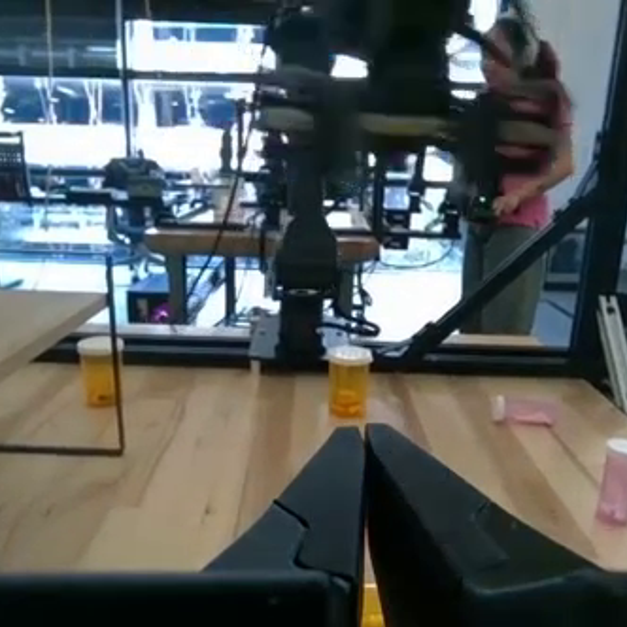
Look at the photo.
Please report the distance between the fingertips and the pink bottle @ (624, 452). Roughly is fine. -> about 41 centimeters
